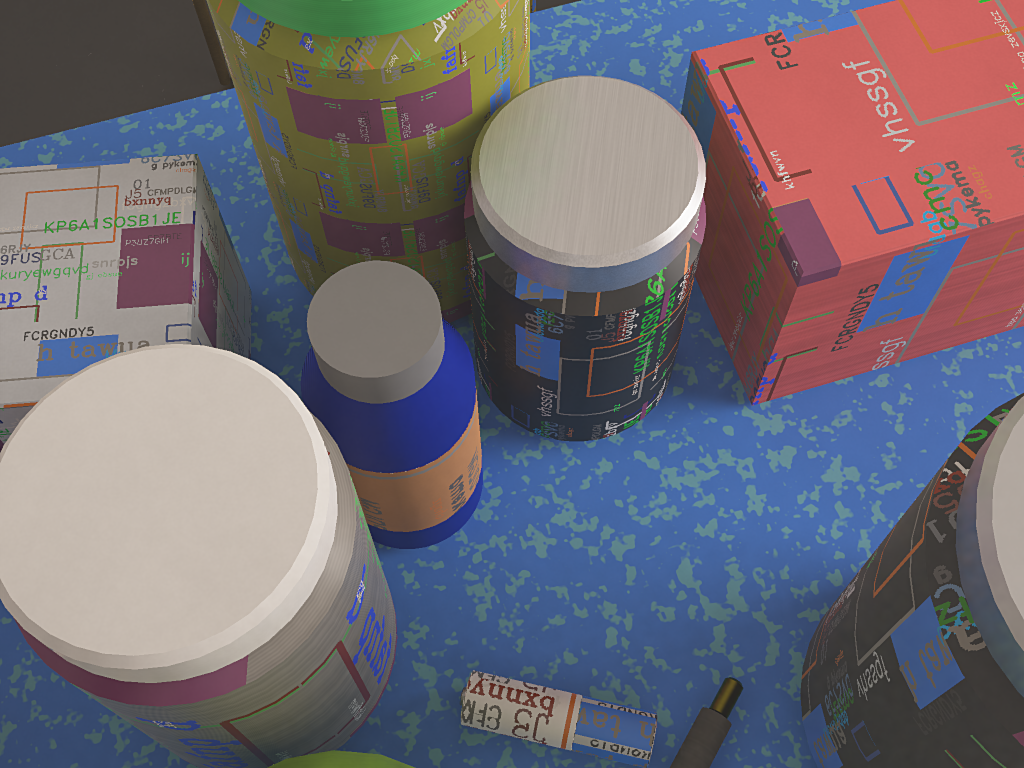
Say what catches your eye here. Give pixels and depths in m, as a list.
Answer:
- jar (582, 253): 0.276 m

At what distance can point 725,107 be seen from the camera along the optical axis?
0.33 metres

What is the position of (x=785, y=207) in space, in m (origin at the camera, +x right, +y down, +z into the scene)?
(0.069, -0.045, 0.311)

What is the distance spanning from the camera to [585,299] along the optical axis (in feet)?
0.95

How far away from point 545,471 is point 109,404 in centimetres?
14.9

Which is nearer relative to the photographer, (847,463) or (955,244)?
(955,244)

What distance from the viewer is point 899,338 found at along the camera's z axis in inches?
14.07

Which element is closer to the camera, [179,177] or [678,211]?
[678,211]

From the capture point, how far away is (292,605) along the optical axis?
23.3cm

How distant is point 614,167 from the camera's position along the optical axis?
287 mm

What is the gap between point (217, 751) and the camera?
0.922 ft

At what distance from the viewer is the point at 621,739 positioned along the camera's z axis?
0.31m

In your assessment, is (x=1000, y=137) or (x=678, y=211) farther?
(x=1000, y=137)

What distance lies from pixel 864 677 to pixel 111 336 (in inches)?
7.58

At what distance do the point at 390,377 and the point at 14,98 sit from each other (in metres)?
1.45

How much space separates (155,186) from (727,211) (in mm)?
155

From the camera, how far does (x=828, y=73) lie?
1.082 ft

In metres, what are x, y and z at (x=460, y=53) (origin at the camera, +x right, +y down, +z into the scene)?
(-0.012, -0.074, 0.276)
